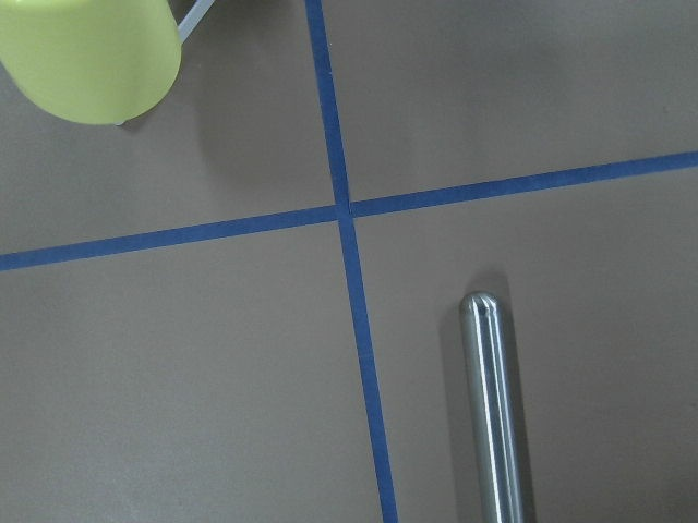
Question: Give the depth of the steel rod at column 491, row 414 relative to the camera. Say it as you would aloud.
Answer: thirty-two centimetres

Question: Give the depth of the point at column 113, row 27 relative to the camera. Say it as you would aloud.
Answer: eighteen centimetres

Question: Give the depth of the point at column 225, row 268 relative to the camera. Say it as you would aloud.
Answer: thirty-two centimetres

